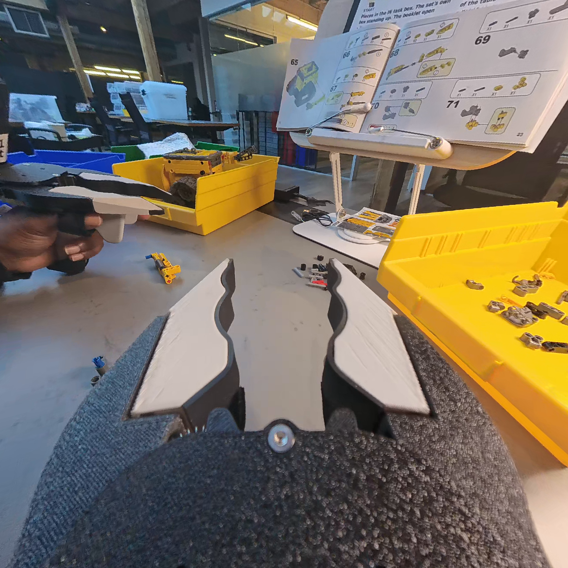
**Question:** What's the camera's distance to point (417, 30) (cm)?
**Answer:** 28.8 cm

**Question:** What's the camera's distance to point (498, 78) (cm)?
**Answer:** 24.3 cm

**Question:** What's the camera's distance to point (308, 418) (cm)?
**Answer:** 18.0 cm

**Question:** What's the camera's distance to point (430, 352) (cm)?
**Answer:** 7.7 cm

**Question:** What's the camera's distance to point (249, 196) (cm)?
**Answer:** 51.8 cm

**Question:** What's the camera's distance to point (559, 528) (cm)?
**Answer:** 13.3 cm

